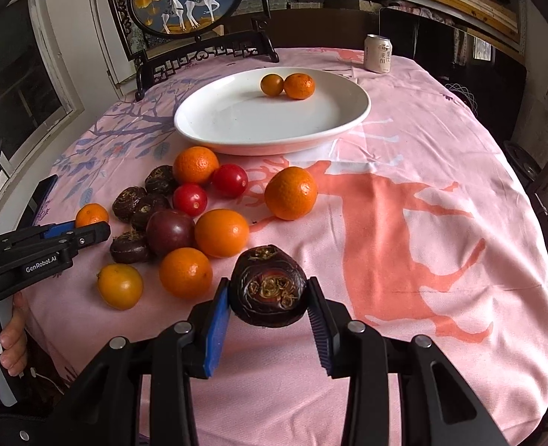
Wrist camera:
At what distance from the camera does the purple plum at pixel (169, 233) appear? Reply in plain English.
Answer:
The picture puts the purple plum at pixel (169, 233) at a depth of 15.0 cm.
camera to the white plate at pixel (214, 130) longer than camera to the surface at (226, 233)? Answer yes or no.
Answer:
Yes.
Judging from the image, how far is the white plate at pixel (214, 130) from the purple plum at pixel (169, 233)? Reply in plain English.
Answer:
The vector from the white plate at pixel (214, 130) to the purple plum at pixel (169, 233) has a length of 17.2 cm.
